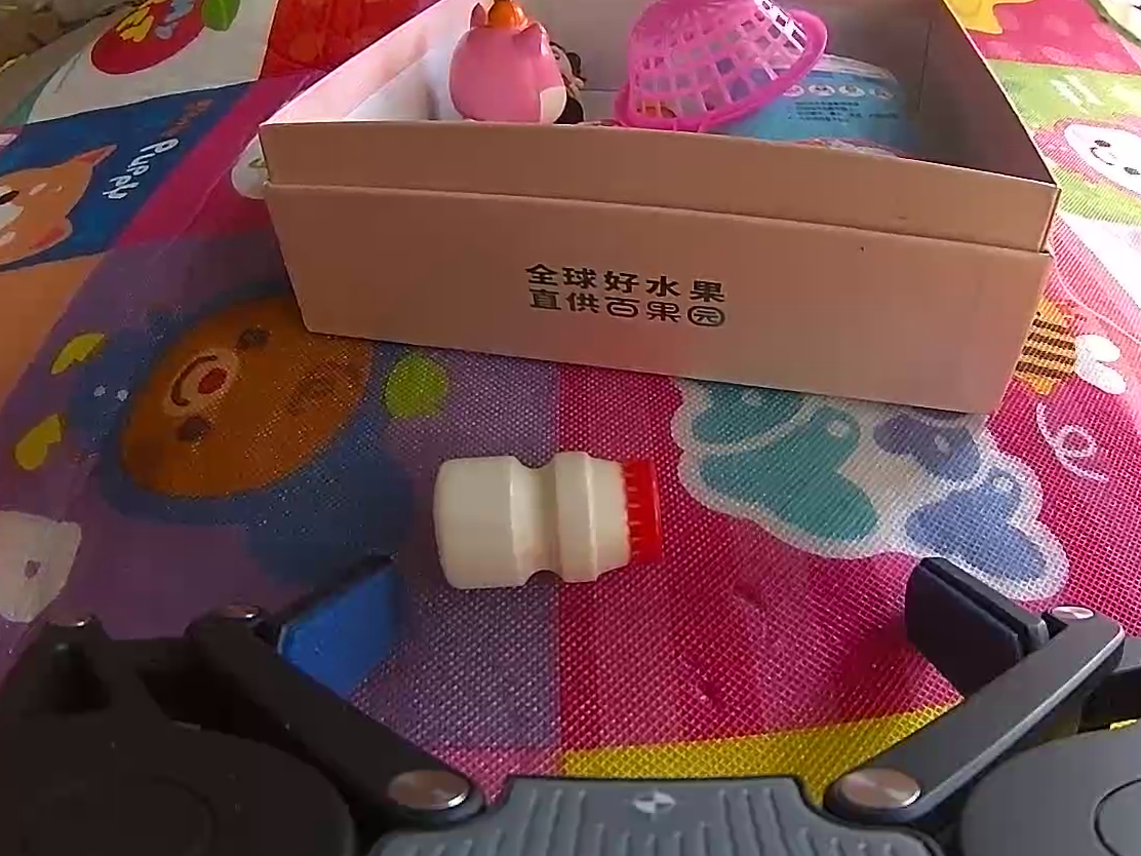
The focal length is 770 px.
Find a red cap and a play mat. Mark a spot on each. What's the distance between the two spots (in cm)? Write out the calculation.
Red cap: at (643, 511), depth ≈ 15.1 cm
Play mat: at (748, 664), depth ≈ 14.2 cm
Difference in the image plane ≈ 3.6 cm
Depth difference = 15.1 − 14.2 = 0.9 cm
Distance = √(difference in the image plane² + depth difference²) = √(3.6² + 0.9²) = 3.7 cm
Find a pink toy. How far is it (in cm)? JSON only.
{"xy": [507, 74], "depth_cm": 24.1}
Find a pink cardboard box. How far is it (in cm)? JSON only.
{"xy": [666, 295], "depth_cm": 18.4}
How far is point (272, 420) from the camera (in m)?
0.192
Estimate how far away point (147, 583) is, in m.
0.150
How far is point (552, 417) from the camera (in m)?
0.194
